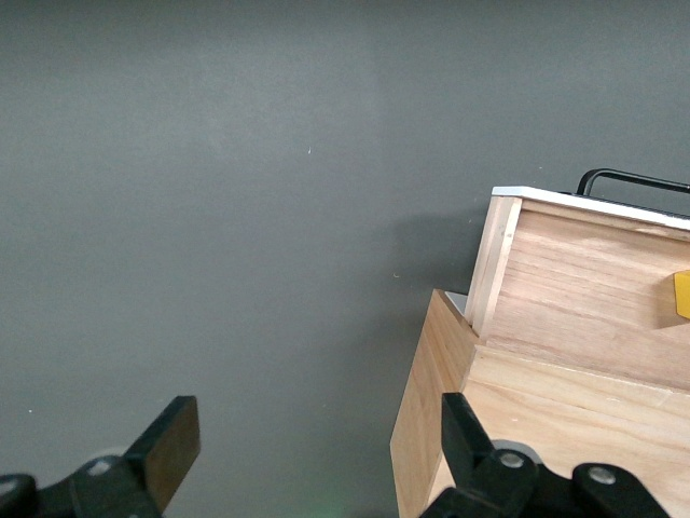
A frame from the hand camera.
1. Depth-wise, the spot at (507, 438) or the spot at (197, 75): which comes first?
spot at (507, 438)
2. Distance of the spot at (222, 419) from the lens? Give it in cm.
63.2
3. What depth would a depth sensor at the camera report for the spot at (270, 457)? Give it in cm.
64.5
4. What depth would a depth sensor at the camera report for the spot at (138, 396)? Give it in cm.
62.6
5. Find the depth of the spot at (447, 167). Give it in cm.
55.3
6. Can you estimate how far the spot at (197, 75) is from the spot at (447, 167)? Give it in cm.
34.5
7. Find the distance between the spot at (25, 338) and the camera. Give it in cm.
60.9
